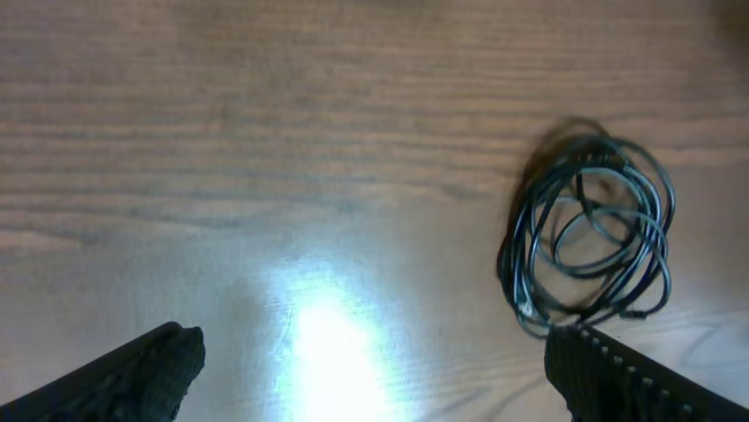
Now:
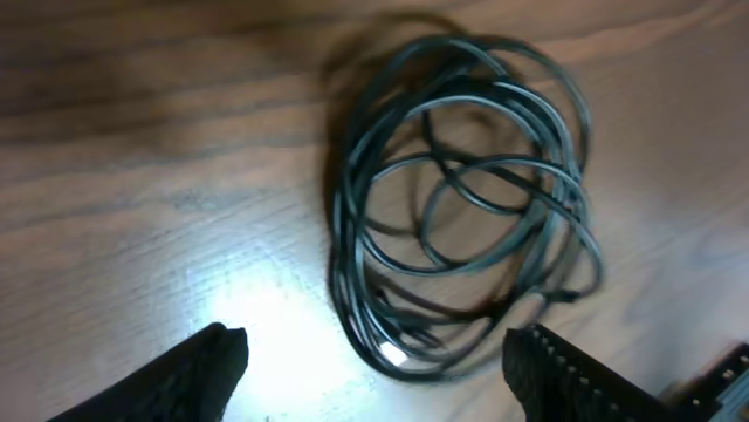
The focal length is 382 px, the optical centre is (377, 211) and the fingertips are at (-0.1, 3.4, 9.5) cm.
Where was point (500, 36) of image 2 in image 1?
[627, 141]
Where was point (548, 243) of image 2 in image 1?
[633, 271]
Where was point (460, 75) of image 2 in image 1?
[604, 158]
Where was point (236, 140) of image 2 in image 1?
[482, 165]
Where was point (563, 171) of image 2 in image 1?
[655, 223]
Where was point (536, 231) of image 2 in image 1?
[628, 264]
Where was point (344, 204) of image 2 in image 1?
[528, 211]
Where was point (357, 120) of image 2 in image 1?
[545, 170]
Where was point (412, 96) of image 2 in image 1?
[578, 163]
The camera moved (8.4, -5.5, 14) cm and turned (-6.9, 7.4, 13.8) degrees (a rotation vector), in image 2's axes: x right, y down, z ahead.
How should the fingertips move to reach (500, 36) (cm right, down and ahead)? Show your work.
Same point in image 1: (627, 141)
Lens distortion: too large to triangulate
Estimated depth ≈ 19.0 cm
Right of the camera = (x - centre x) · depth / focal length = (500 - 377) · 19.0 / 382 = 6.1 cm
Down from the camera = (y - centre y) · depth / focal length = (36 - 211) · 19.0 / 382 = -8.7 cm
Offset = (right, down, depth) - fingertips = (6.1, -8.7, 19.0) - (-0.1, 3.4, 9.5) = (6.2, -12.1, 9.5) cm
Is that point where the fingertips would close? no
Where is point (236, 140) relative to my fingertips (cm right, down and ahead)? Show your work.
Same point in image 1: (482, 165)
Lens distortion: small
With the camera's turn undone = (482, 165) rotated by (6.9, -7.4, -13.8) degrees = (413, 101)
Shift in x = 413 - 236 = 177 px
Pixels from centre = 413 - 377 = 36 px
Depth = (focal length · move right - pixels from centre · move ahead) / shift = (382 · 8.4 - 36 · 14) / 177 = (3208.8 - 504) / 177 = 2704.8 / 177 = 15.3 cm
Right of the camera = (x - centre x) · depth / focal length = (236 - 377) · 15.3 / 382 = -5.6 cm
Down from the camera = (y - centre y) · depth / focal length = (140 - 211) · 15.3 / 382 = -2.8 cm
Offset = (right, down, depth) - fingertips = (-5.6, -2.8, 15.3) - (-0.1, 3.4, 9.5) = (-5.5, -6.2, 5.8) cm
Is that point where the fingertips would close? no
